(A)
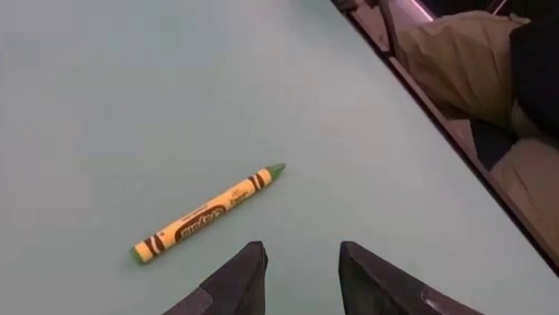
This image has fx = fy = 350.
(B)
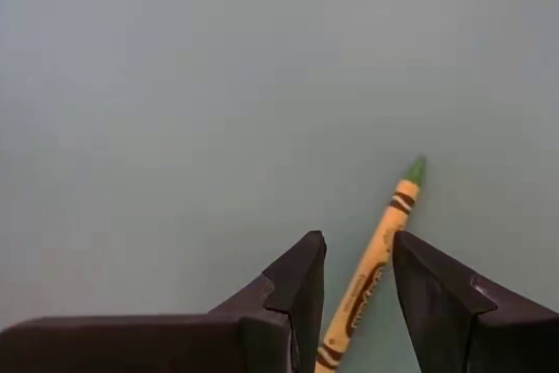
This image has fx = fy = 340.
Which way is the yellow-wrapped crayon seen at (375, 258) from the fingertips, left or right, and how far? 0.8 cm right.
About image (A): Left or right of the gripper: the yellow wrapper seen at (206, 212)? Left, that's it.
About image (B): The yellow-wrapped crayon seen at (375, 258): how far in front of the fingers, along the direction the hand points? It's 1.7 cm.
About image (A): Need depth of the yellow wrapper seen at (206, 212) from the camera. Roughly 17.8 cm.
